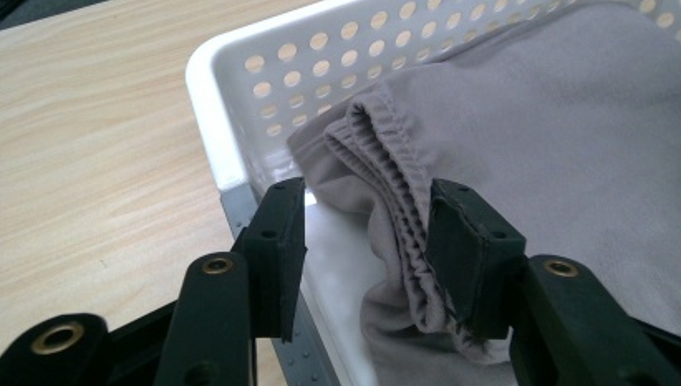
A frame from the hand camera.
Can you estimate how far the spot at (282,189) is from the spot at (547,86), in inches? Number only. 6.8
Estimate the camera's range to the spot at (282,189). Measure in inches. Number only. 4.1
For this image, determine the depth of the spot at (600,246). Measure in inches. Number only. 6.7
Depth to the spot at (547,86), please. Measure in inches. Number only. 7.8
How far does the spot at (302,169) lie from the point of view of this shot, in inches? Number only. 7.9
